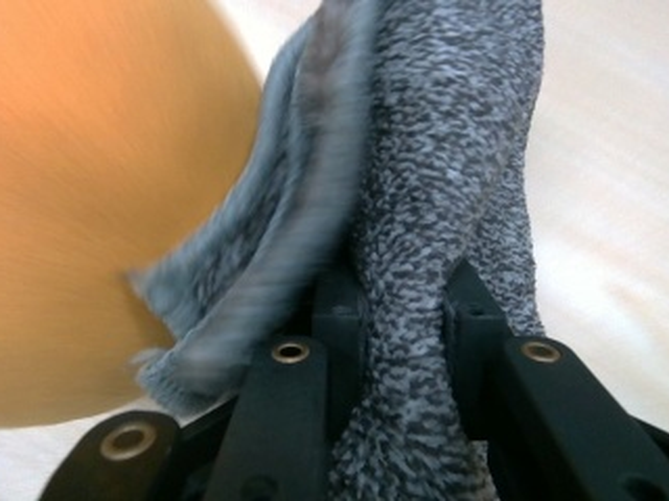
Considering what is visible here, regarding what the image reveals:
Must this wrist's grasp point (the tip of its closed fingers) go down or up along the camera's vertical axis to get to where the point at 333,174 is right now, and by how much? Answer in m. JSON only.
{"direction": "up", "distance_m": 0.021}

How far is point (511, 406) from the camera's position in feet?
0.214

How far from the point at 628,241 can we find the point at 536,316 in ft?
0.277

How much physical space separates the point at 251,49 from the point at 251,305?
0.399 ft

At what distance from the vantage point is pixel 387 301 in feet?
0.268

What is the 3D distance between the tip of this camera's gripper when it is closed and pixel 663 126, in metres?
0.155

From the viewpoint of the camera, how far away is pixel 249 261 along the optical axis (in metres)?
0.092

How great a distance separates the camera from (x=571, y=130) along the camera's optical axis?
0.177 meters

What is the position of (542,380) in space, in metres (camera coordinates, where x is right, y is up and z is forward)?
(0.030, -0.019, 0.063)

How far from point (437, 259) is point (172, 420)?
5.1 cm

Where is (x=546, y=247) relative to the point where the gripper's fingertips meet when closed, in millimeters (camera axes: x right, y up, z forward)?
(63, 8, 47)

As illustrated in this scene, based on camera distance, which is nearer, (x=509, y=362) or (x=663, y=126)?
(x=509, y=362)

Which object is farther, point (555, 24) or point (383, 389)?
point (555, 24)

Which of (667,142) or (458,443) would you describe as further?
(667,142)

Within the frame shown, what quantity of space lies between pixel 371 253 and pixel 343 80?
0.112 feet

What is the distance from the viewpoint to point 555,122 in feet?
0.581

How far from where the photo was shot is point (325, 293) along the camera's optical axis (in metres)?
0.083

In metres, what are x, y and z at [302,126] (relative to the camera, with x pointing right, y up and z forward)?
(-0.006, 0.025, 0.090)

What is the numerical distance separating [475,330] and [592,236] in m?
0.115

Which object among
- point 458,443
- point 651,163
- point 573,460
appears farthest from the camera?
point 651,163

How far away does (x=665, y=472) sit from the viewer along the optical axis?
0.154 ft

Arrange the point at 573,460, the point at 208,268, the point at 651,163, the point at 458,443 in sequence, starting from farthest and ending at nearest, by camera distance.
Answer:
the point at 651,163 > the point at 208,268 > the point at 458,443 > the point at 573,460

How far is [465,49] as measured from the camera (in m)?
0.088

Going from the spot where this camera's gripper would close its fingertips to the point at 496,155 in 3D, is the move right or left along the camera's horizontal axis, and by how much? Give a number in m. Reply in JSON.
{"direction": "right", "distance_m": 0.020}

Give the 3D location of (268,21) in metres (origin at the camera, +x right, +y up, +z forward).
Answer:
(-0.025, 0.089, 0.176)

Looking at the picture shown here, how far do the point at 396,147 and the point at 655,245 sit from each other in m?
0.134

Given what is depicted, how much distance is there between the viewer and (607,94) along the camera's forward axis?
0.607ft
